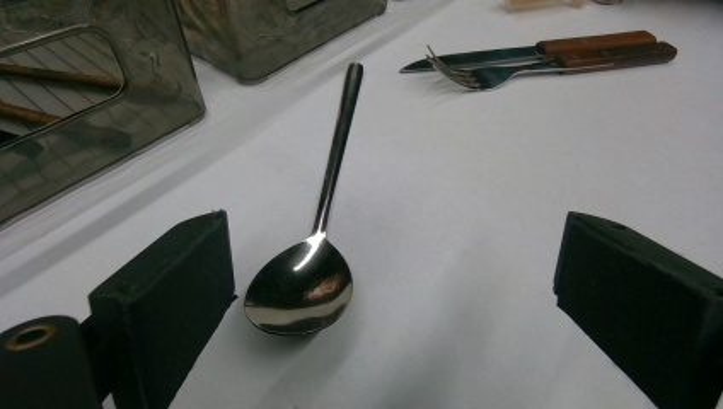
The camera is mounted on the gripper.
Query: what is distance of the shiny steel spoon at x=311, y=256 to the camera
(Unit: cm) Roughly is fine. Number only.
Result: 13
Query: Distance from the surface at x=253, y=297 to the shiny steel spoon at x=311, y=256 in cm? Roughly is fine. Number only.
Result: 2
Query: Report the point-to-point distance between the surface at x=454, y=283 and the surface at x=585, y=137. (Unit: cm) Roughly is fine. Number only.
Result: 13
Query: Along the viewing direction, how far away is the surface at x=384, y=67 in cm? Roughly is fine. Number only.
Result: 25
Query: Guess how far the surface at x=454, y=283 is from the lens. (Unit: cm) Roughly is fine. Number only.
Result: 15
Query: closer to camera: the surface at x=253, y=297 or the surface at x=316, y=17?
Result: surface at x=253, y=297
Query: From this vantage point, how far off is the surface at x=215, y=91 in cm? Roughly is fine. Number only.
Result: 22
